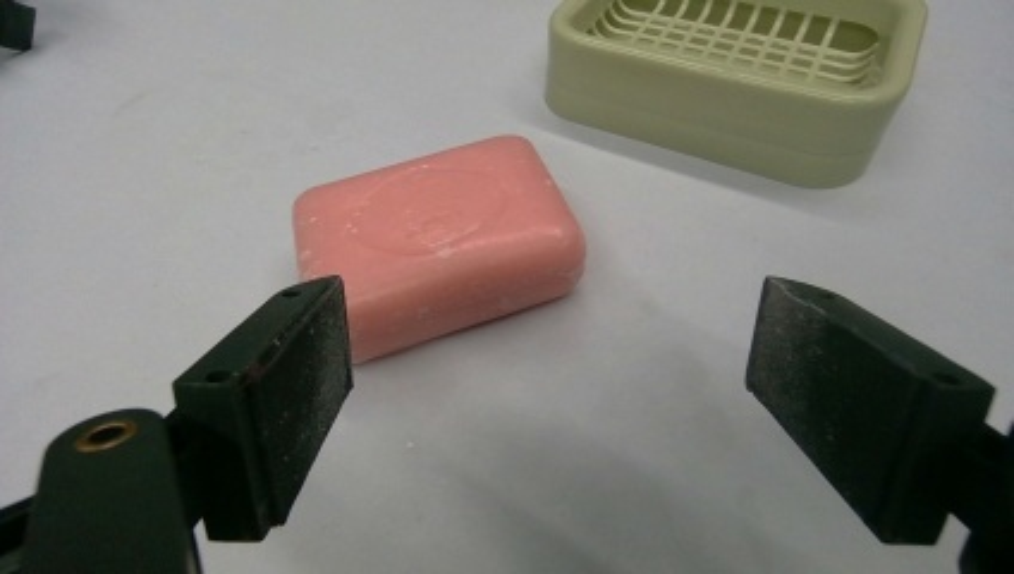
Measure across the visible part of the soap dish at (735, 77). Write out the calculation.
Physical size ≈ 11.8 cm
Edge pixels: (546, 94), (905, 94)
Apparent size = 905 − 546 = 359 px
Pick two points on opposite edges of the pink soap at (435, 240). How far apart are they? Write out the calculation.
Physical size ≈ 5.3 cm
Edge pixels: (409, 160), (465, 328)
Apparent size = √((465 − 409)² + (328 − 160)²) = 177 px
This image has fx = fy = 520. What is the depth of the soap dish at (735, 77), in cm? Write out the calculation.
Distance from the camera = focal length × physical size / apparent size = 520 × 11.8 / 359 = 17.1 cm
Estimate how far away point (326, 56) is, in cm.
25.4
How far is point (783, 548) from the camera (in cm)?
11.4
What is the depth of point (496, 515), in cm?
12.2
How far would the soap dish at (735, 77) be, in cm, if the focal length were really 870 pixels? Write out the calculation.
Distance from the camera = focal length × physical size / apparent size = 870 × 11.8 / 359 = 28.6 cm
